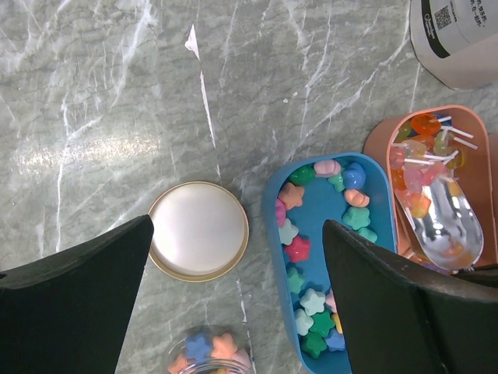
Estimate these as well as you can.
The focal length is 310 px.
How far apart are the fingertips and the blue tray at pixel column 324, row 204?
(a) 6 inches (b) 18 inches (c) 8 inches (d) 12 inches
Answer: (a) 6 inches
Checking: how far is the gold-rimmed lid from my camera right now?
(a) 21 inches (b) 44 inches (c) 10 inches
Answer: (c) 10 inches
